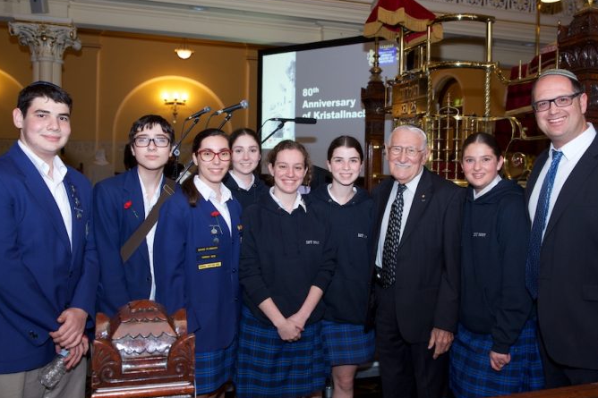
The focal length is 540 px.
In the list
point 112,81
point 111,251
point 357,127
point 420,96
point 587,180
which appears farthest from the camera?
point 112,81

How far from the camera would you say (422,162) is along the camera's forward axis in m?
2.66

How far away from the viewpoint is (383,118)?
17.6 ft

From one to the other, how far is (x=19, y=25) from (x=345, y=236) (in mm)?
6628

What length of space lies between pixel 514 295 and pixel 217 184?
1473 millimetres

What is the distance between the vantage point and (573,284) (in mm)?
2051

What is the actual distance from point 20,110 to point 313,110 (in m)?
5.57

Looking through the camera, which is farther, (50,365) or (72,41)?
(72,41)

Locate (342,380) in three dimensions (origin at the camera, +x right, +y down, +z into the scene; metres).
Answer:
(0.22, 0.92, 2.74)

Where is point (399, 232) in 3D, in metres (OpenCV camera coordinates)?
(0.49, 0.16, 2.61)

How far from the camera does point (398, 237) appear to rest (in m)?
2.61

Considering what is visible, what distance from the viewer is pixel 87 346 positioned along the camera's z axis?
2.25 m

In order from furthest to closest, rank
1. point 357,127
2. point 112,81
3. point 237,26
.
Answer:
1. point 112,81
2. point 237,26
3. point 357,127

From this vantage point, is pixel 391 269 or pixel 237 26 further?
pixel 237 26

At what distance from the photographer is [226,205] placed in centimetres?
270

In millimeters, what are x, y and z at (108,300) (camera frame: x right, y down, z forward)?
(-853, 457, 2433)

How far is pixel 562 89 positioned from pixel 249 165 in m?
1.78

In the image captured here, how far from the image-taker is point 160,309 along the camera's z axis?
1118 millimetres

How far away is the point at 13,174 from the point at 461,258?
1948 millimetres

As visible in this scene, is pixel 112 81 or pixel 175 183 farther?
pixel 112 81

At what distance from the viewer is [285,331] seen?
2514 millimetres

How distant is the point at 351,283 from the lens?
2.71 m

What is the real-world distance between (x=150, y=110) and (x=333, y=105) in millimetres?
5512
